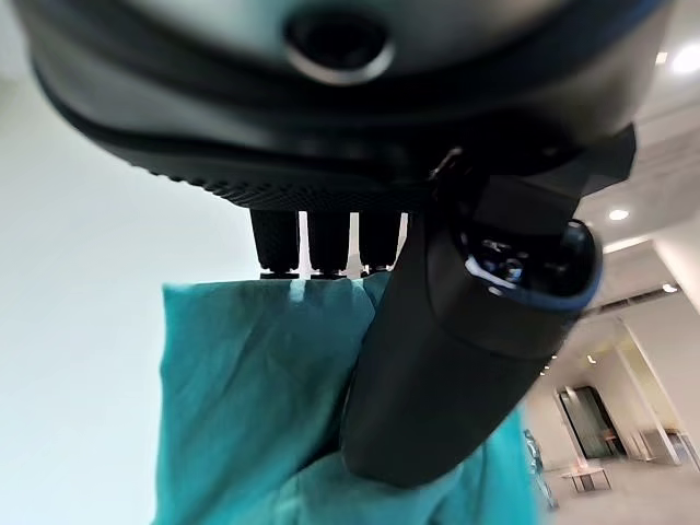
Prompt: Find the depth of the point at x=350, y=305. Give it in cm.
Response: 12.0

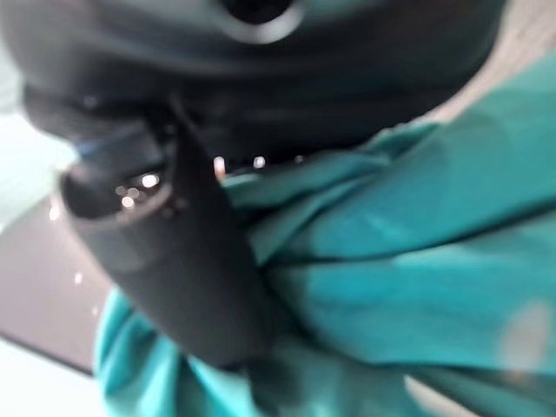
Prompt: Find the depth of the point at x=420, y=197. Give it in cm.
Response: 7.7

